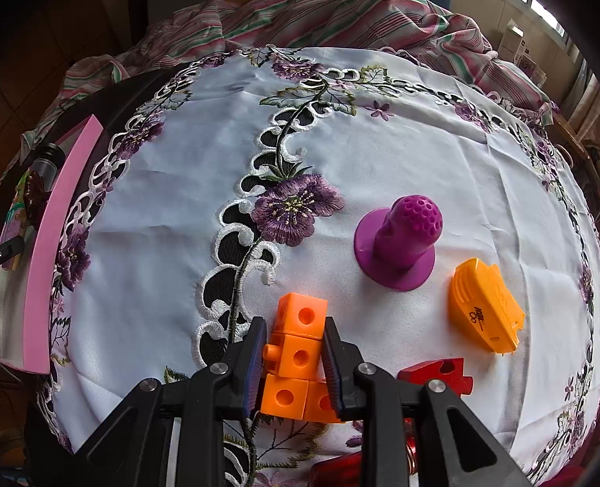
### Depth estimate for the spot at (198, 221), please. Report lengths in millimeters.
147 millimeters

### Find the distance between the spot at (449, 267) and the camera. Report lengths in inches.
5.4 inches

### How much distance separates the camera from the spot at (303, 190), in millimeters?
160 millimeters

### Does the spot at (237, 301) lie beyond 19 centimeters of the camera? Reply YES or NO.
NO

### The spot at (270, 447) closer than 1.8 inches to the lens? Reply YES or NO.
NO

